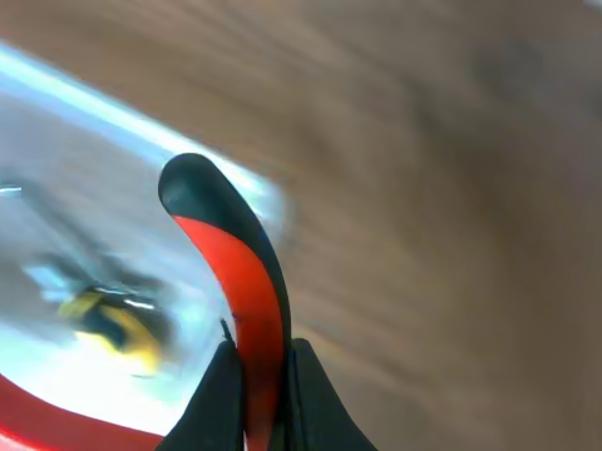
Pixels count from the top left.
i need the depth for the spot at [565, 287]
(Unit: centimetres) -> 33 cm
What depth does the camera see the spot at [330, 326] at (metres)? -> 0.31 m
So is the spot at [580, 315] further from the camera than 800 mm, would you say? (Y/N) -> N
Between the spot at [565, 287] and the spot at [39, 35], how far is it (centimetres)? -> 46 cm
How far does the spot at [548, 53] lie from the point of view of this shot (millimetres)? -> 349 mm
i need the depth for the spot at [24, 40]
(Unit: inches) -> 12 in
